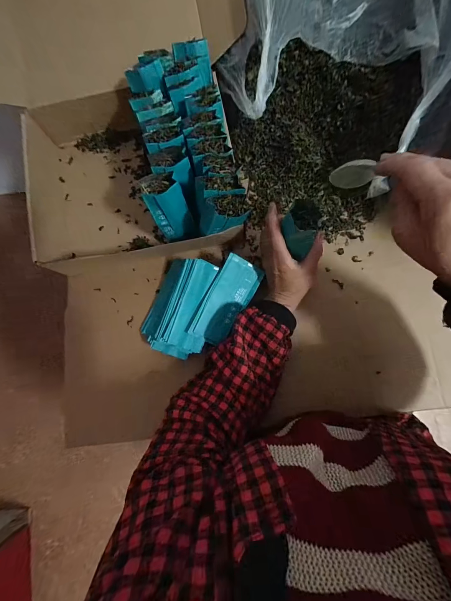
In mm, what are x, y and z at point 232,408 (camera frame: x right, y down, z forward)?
(9, 141, 336)

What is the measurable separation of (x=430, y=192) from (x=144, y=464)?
388 millimetres

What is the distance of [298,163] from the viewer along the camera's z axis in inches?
17.47

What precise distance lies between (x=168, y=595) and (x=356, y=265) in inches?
17.65

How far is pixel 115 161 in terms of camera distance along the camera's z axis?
0.485 meters

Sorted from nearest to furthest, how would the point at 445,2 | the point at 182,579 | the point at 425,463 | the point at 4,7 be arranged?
1. the point at 182,579
2. the point at 425,463
3. the point at 445,2
4. the point at 4,7

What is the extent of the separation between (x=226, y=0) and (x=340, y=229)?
390 mm

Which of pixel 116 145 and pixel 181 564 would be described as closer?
pixel 181 564

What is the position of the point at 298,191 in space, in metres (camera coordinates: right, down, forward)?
(0.129, -0.194, 0.458)

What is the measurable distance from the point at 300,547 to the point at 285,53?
2.019 feet

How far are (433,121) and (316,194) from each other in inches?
6.95

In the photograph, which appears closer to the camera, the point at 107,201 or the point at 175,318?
the point at 175,318

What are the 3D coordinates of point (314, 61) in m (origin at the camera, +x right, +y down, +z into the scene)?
(0.140, -0.374, 0.404)

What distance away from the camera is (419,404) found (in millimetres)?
406

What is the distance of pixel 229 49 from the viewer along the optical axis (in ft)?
1.318

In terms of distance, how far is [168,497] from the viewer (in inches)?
9.52

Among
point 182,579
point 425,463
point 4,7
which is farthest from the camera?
point 4,7

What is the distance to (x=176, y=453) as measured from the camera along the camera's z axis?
290mm

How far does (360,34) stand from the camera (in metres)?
0.380

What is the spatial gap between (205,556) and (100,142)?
61.4cm

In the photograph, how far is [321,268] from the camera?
0.440 metres

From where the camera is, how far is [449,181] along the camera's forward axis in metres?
0.206
